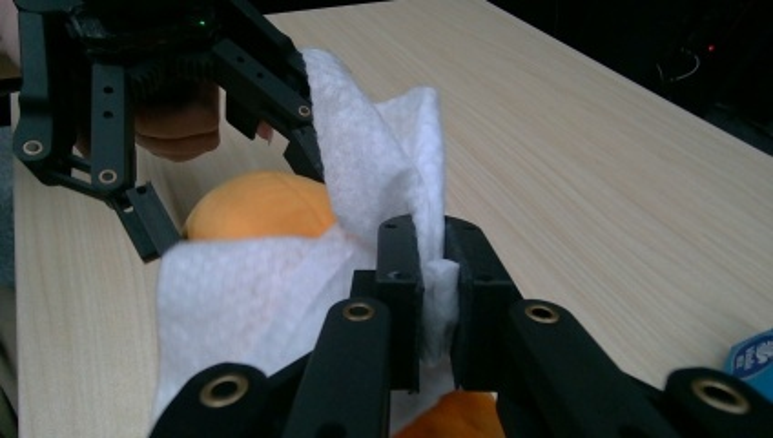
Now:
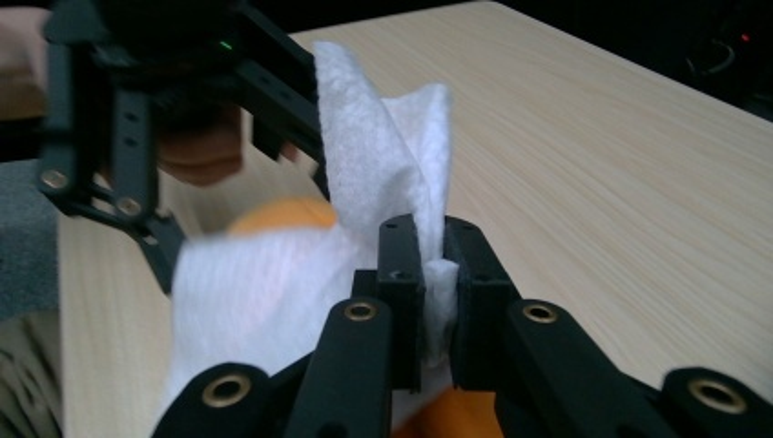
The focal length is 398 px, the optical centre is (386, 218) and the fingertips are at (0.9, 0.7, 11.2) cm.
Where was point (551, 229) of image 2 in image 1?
[516, 222]
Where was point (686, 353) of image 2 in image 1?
[632, 343]
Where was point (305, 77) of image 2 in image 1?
[281, 60]
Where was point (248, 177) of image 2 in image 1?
[222, 151]
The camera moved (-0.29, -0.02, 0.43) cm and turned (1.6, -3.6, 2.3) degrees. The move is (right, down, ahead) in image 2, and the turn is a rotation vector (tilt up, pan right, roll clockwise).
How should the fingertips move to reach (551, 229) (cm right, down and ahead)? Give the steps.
Same point in image 1: (516, 222)
Lens distortion: small
With the camera's turn undone = (516, 222) rotated by (-1.6, 3.6, -2.3) degrees = (545, 227)
Disparity in x = 545 − 551 = -6 px, too small to triangulate
Estimated depth ≈ 27.9 cm
Right of the camera ≈ 11.7 cm
Down from the camera ≈ 0.7 cm
Offset = (right, down, depth) − fingertips = (11.7, 0.7, 27.9) − (0.9, 0.7, 11.2) = (10.8, 0.0, 16.7) cm
Would closing now pinch that exact spot? no
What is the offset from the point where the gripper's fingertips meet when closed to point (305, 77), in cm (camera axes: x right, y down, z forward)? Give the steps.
Same point in image 1: (281, 60)
Lens distortion: small
With the camera's turn undone = (281, 60) rotated by (-1.6, 3.6, -2.3) degrees = (302, 79)
Disparity in x = 302 − 305 = -3 px, too small to triangulate
Estimated depth ≈ 16.9 cm
Right of the camera = (x − centre x) × depth / focal length = (305 − 386) × 16.9 / 398 = -3.4 cm
Down from the camera = (y − centre y) × depth / focal length = (77 − 218) × 16.9 / 398 = -6.0 cm
Offset = (right, down, depth) − fingertips = (-3.4, -6.0, 16.9) − (0.9, 0.7, 11.2) = (-4.3, -6.7, 5.7) cm
Would closing now pinch that exact spot? no
